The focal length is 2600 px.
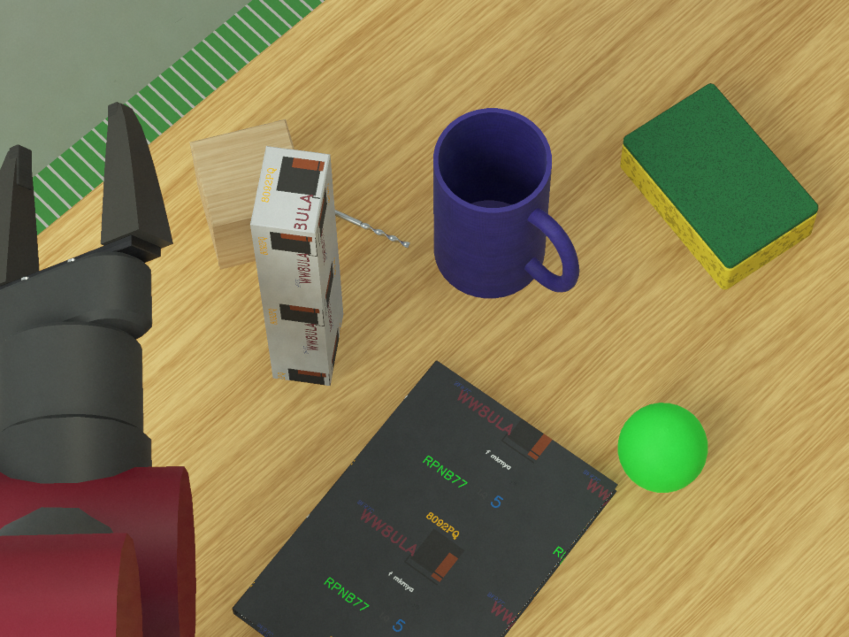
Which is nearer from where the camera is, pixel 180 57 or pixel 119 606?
pixel 119 606

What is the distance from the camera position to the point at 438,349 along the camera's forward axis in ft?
5.19

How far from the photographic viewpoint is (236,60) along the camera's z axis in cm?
238.6

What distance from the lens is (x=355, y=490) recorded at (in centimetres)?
153.1

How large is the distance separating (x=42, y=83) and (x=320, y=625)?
871 mm

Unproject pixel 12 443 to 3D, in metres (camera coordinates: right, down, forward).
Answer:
(-0.207, 0.063, 1.306)

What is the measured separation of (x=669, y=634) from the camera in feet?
4.93

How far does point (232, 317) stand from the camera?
1.59 m

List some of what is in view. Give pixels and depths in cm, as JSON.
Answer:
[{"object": "ball", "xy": [662, 448], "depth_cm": 149.8}]

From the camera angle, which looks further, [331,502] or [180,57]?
[180,57]

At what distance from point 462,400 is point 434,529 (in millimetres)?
84

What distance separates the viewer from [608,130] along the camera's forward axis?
1.65m

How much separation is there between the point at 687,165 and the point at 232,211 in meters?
0.28

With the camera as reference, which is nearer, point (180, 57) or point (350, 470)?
point (350, 470)

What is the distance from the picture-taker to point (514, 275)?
1573 mm

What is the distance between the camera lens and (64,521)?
48.72 inches

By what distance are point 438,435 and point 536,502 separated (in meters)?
0.07

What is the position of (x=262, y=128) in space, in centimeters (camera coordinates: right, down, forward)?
(-9.8, -11.5, 157.8)
